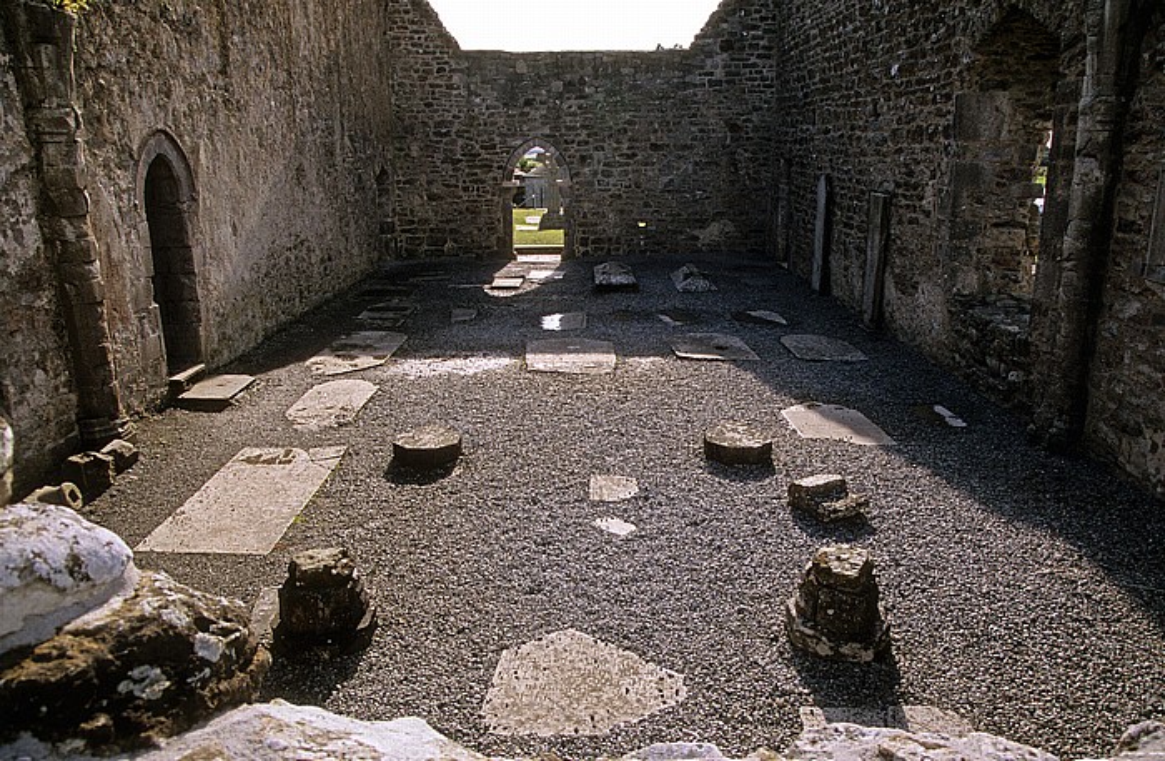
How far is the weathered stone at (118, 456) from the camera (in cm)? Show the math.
Opposite edges: (112, 440), (131, 467)
Actual span ≈ 25.9 cm
Span in pixels = √((131 − 112)² + (467 − 440)²) = 33 px
Focal length ≈ 830 px
Depth = focal length × actual span / span in pixels = 830 × 25.9 / 33 = 651.4 cm
